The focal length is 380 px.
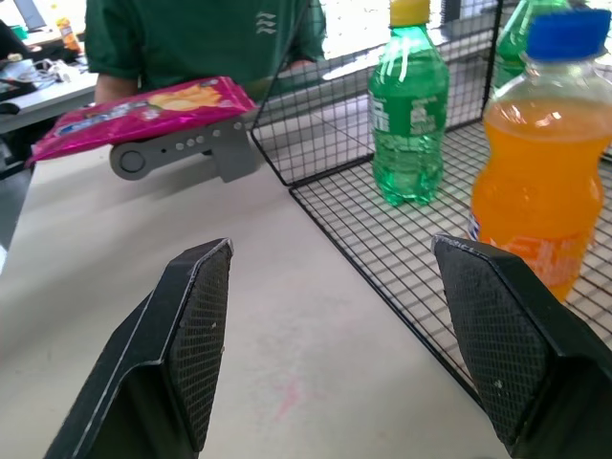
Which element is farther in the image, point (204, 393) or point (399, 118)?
point (399, 118)

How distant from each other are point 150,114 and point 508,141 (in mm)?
336

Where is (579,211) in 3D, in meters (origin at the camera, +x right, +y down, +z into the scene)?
(0.140, -0.009, 0.188)

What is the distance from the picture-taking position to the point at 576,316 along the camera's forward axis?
0.205 ft

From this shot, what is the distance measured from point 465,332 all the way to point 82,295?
31.6 cm

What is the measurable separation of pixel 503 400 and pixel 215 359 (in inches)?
2.28

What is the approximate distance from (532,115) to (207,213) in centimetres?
29.6

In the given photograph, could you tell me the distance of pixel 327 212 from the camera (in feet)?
1.161

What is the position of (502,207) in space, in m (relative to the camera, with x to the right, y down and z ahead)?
(0.107, -0.011, 0.200)

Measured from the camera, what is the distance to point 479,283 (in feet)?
0.257

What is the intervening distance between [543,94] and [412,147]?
0.467ft

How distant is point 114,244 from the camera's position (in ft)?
1.210

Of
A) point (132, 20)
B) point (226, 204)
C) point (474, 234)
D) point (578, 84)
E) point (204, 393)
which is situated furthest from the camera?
point (132, 20)

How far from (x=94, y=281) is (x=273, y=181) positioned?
0.202 meters

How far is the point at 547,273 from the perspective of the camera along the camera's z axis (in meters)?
0.197

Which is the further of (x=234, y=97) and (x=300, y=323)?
(x=234, y=97)

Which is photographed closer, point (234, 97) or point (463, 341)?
point (463, 341)

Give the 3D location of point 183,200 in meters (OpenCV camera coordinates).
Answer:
(-0.129, -0.032, 0.417)

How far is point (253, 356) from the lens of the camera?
23.8 cm

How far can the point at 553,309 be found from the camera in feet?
0.208

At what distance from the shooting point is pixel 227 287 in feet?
0.323

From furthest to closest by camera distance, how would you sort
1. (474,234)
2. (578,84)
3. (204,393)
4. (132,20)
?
(132,20), (474,234), (578,84), (204,393)

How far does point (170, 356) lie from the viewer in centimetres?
6.0
